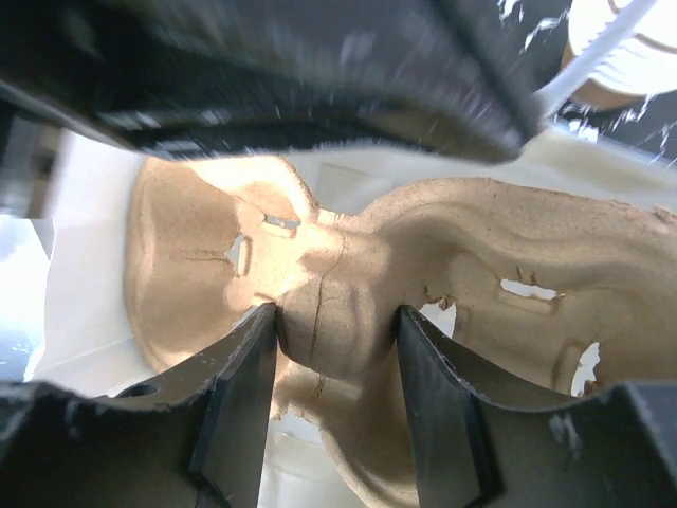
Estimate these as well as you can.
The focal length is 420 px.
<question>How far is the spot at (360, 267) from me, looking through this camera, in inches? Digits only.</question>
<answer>4.7</answer>
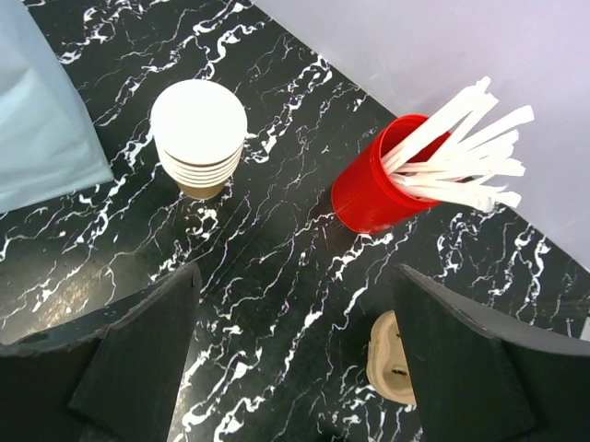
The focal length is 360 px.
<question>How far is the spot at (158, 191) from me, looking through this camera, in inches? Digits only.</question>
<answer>18.4</answer>
